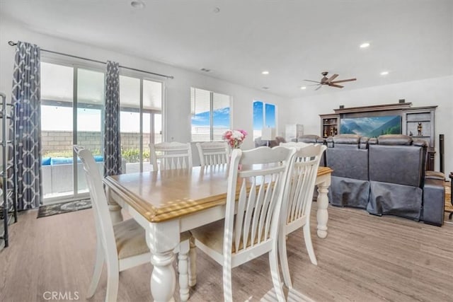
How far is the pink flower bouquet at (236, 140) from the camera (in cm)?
199.6
